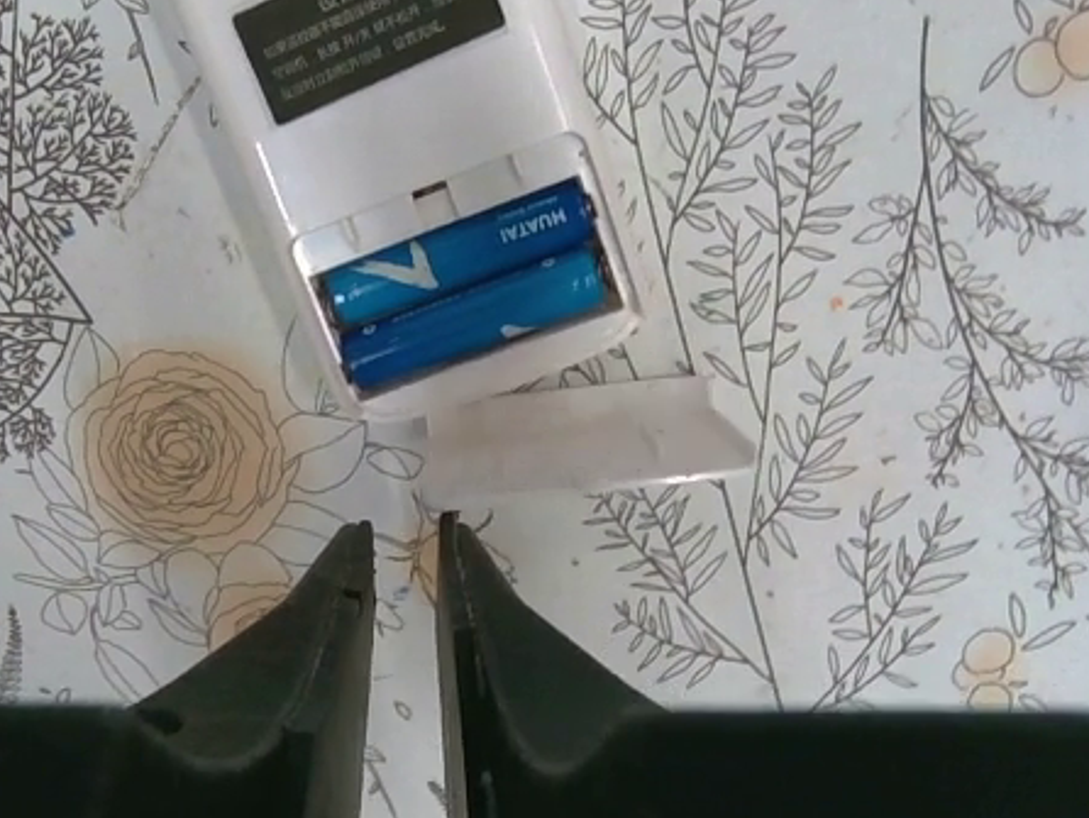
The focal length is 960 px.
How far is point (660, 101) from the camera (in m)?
0.155
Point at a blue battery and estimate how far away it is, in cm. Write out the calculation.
Pixel: (474, 250)
Opposite edges: (331, 303), (590, 206)
Apparent span = √((590 - 331)² + (303 - 206)²) = 277 px
True span ≈ 4.3 cm
Distance from the camera = focal length × true span / apparent span = 960 × 4.3 / 277 = 14.9 cm
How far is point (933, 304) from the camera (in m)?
0.160
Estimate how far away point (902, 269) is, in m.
0.159
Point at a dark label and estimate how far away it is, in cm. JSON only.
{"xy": [408, 1], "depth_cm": 13.8}
